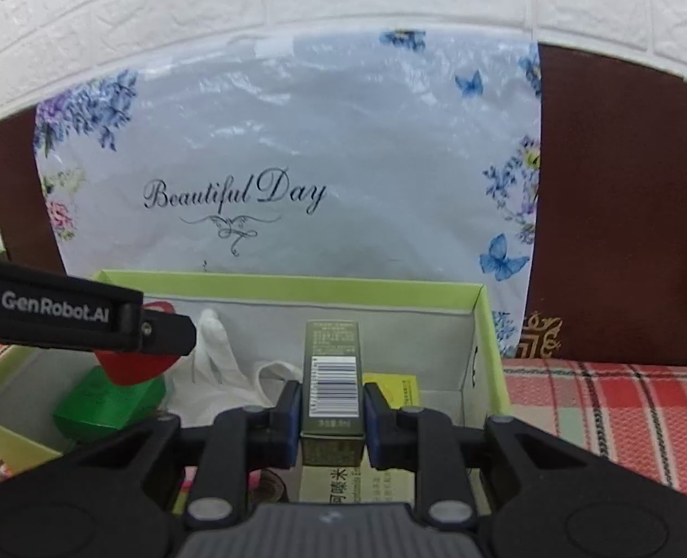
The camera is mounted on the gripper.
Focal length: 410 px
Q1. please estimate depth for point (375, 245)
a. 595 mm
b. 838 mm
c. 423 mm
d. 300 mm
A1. d. 300 mm

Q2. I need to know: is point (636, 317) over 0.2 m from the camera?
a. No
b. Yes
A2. b. Yes

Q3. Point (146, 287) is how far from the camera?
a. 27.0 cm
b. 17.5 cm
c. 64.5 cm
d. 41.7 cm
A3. a. 27.0 cm

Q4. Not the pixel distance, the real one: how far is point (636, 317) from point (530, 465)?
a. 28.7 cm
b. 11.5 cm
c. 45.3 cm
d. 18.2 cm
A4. a. 28.7 cm

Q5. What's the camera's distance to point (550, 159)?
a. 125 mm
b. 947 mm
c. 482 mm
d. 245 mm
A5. d. 245 mm

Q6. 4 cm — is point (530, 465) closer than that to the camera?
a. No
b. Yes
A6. a. No

